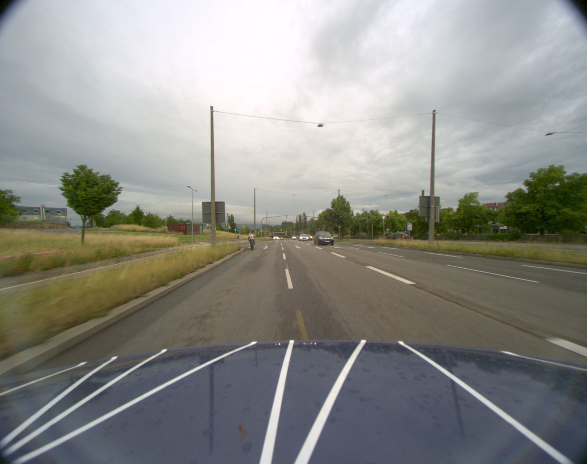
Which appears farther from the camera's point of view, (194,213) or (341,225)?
(341,225)

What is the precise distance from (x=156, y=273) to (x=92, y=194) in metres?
13.1

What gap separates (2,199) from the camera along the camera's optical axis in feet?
71.7

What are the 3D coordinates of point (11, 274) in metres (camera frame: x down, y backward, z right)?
(1.60, -7.89, -10.59)

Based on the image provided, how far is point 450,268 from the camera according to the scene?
9001 millimetres

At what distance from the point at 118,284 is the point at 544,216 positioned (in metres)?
44.2

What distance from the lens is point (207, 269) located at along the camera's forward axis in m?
9.08

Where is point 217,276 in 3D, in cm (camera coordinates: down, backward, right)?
(173, -820, -296)

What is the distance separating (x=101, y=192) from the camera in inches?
594

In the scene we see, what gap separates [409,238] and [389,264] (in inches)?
594

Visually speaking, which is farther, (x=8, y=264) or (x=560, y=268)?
(x=560, y=268)

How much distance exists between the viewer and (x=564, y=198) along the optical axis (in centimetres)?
2661

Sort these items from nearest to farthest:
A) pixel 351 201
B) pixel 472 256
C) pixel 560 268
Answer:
pixel 560 268
pixel 472 256
pixel 351 201

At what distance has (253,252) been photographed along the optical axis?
1672 cm

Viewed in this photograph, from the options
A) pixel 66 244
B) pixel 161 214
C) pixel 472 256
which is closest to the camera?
pixel 472 256

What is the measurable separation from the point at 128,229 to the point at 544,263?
59447 millimetres

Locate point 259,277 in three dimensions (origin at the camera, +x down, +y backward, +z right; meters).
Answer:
(1.68, -7.83, -1.26)

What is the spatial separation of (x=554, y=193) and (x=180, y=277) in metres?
41.5

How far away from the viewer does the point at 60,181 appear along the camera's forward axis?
47.2ft

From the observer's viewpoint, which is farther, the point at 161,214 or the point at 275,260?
the point at 161,214

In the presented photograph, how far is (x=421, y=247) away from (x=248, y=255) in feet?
46.6

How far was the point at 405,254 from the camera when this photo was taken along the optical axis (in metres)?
14.8

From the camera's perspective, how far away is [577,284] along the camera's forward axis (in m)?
6.37
